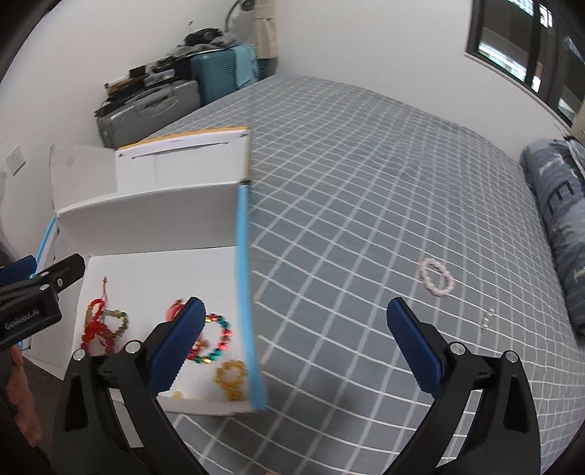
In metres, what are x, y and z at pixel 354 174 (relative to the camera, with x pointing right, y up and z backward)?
(0.134, 0.154, -0.516)

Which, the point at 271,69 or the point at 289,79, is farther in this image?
the point at 271,69

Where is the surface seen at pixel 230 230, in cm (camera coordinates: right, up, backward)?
(-9.5, 1.1, -30.6)

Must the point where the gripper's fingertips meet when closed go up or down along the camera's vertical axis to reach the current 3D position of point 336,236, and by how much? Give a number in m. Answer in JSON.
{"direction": "up", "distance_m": 0.040}

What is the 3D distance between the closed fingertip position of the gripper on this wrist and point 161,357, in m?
0.085

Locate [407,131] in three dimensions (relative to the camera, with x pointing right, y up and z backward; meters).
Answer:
(0.418, 0.413, -0.729)

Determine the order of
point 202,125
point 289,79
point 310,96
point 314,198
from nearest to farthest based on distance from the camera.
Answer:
point 314,198, point 202,125, point 310,96, point 289,79

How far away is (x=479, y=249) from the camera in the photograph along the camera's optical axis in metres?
0.390

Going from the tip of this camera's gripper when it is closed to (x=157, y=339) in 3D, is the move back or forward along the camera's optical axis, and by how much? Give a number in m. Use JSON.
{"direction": "back", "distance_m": 0.063}

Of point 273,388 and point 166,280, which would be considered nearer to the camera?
point 273,388

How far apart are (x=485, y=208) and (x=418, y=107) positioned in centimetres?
63.8

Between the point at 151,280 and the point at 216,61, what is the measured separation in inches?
38.73

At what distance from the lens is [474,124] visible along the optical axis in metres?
0.724

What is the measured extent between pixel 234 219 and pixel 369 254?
0.216m

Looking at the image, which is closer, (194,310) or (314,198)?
(194,310)

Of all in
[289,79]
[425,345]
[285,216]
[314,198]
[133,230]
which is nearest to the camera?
[425,345]

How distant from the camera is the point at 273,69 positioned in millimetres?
1061

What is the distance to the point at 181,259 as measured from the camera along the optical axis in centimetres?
31.2

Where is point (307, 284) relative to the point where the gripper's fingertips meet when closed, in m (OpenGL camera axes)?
(0.011, -0.027, -0.178)

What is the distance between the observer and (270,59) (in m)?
1.010

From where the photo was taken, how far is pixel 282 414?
7.70 inches

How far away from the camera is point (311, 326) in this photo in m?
0.268

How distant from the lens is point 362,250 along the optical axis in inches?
14.13

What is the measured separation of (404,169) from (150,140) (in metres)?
0.657

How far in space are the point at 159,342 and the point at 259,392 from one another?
95mm

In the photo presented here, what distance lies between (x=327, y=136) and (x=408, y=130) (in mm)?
360

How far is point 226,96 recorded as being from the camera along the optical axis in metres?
0.846
